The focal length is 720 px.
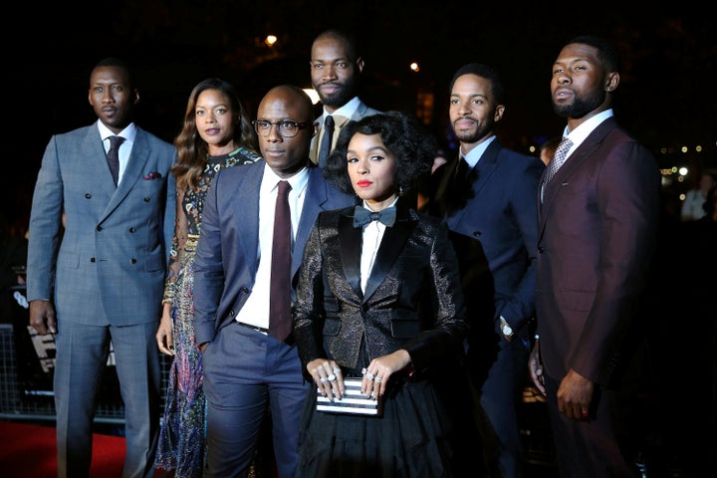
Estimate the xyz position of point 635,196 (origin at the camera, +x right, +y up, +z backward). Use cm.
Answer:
(106, 16, -273)

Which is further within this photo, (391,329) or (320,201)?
(320,201)

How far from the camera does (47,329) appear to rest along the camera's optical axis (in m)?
4.15

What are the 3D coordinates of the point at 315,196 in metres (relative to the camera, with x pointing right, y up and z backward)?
(-0.20, 0.20, -3.38)

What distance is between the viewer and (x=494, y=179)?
3.61 m

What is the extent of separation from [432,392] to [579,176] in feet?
3.49

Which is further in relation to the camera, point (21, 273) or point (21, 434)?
point (21, 273)

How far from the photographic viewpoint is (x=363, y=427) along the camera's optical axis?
2742mm

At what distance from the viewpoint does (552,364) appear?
3076mm

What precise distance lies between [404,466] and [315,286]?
80cm

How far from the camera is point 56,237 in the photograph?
13.9ft

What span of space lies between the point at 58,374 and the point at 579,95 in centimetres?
320

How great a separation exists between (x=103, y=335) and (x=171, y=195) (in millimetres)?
907

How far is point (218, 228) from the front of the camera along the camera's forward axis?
350 centimetres

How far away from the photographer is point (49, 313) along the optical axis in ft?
13.6

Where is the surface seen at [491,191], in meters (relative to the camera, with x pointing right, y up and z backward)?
(0.67, 0.24, -3.60)

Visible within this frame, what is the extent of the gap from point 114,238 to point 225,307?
1.08m

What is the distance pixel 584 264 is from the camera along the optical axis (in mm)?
2889

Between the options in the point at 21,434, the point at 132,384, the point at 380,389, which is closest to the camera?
the point at 380,389

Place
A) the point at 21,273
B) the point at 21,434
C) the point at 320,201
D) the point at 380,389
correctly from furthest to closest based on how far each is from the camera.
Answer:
the point at 21,273
the point at 21,434
the point at 320,201
the point at 380,389

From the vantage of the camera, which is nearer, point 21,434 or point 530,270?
point 530,270

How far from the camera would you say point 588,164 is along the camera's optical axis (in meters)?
2.92

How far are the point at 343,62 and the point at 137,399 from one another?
2.32 metres
